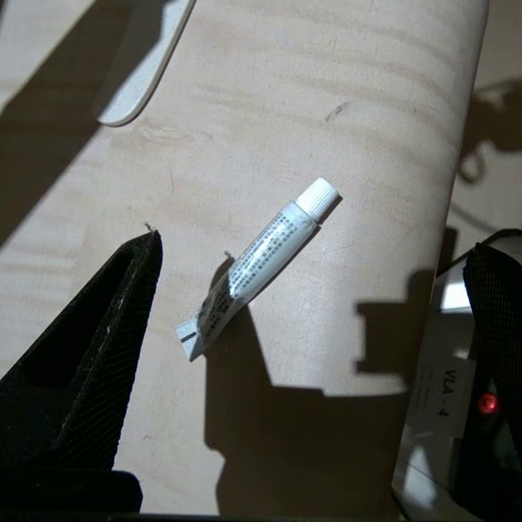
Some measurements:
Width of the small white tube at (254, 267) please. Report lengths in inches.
0.5 inches
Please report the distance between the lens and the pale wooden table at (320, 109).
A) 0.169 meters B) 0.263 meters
A) 0.169 meters
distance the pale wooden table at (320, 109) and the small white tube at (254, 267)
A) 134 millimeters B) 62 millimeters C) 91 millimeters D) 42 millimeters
B) 62 millimeters
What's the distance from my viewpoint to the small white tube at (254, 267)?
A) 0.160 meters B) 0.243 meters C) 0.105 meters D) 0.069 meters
A) 0.160 meters
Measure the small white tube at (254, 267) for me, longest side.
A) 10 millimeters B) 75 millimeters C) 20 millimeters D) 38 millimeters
B) 75 millimeters
